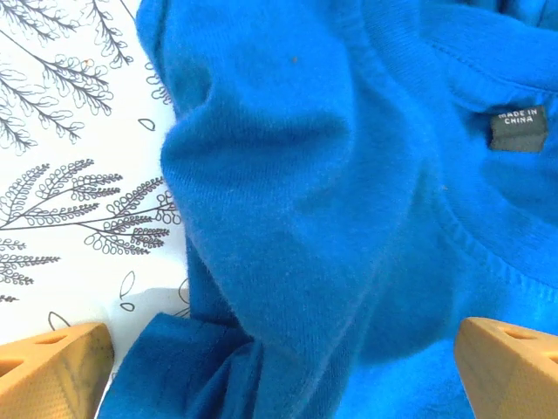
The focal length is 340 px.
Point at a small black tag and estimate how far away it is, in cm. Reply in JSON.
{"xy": [518, 130], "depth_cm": 11.3}
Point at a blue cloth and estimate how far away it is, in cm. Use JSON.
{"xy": [357, 93], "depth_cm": 9.5}
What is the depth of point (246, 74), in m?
0.077
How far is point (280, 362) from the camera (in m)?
0.077
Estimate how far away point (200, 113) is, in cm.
7.5
